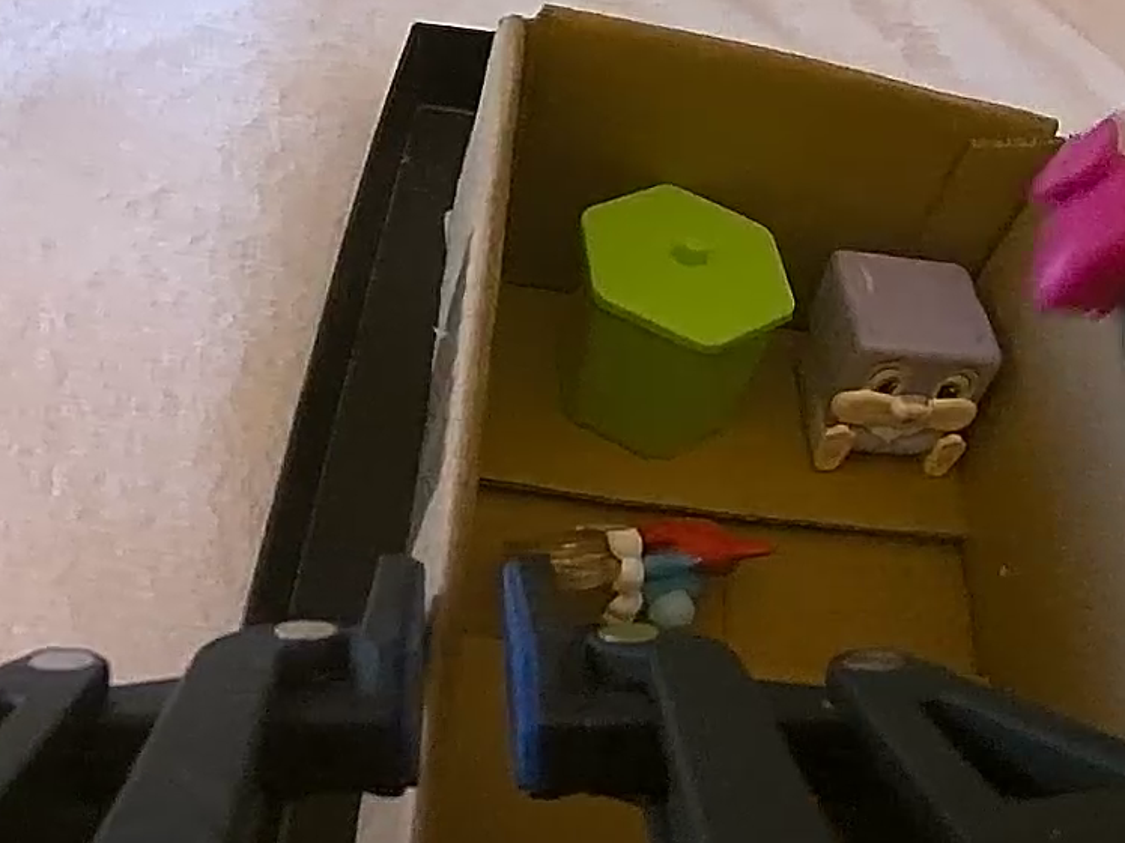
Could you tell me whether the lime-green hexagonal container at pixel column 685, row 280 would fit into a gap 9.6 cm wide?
yes
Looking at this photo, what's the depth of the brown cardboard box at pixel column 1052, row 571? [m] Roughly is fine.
0.24 m
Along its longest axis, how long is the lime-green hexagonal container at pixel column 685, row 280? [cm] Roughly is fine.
7 cm
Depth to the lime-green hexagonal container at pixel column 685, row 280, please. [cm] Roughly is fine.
27 cm
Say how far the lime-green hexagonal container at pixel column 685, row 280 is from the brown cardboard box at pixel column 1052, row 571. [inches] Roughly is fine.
5 in
